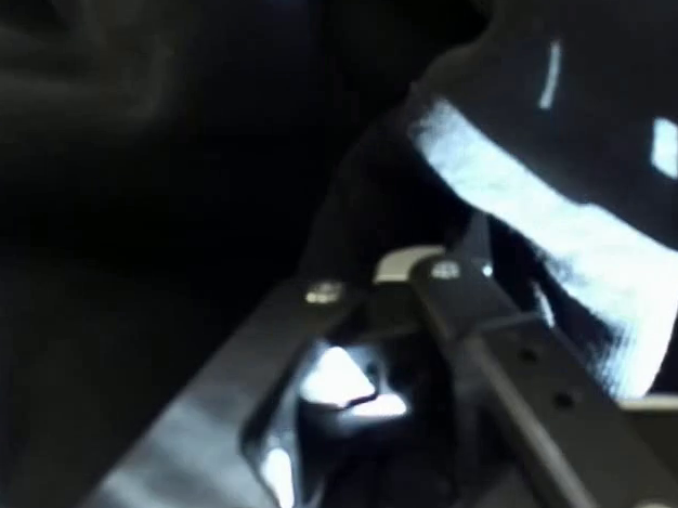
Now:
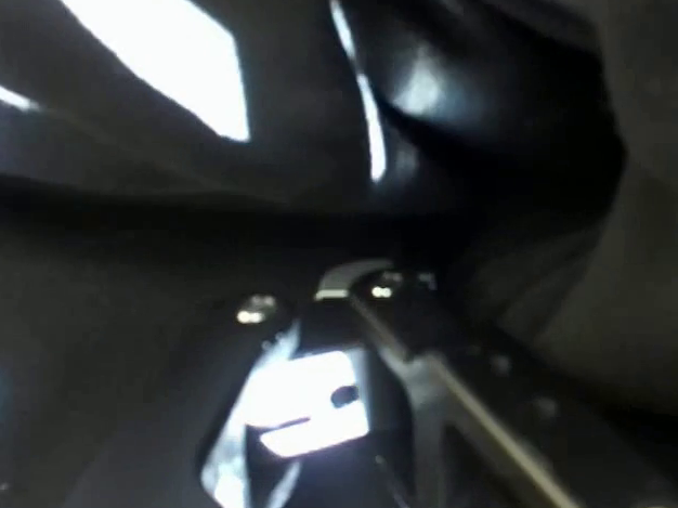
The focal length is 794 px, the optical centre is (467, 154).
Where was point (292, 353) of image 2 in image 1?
moved
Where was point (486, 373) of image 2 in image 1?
on the gripper
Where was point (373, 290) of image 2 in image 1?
on the gripper
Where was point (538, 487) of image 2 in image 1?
on the gripper
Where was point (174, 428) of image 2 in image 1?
on the gripper
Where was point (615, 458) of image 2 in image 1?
on the gripper
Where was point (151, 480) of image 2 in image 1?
on the gripper
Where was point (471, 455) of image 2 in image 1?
on the gripper
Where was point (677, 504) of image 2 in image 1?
on the gripper
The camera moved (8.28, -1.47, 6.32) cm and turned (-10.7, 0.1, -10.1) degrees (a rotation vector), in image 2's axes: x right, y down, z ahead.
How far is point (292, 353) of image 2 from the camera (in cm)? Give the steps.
In image 1: it moved, so can't triangulate
Estimated depth ≈ 11.0 cm
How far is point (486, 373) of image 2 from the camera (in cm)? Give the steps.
In image 1: it moves with the camera, so can't triangulate
Estimated depth ≈ 9.2 cm
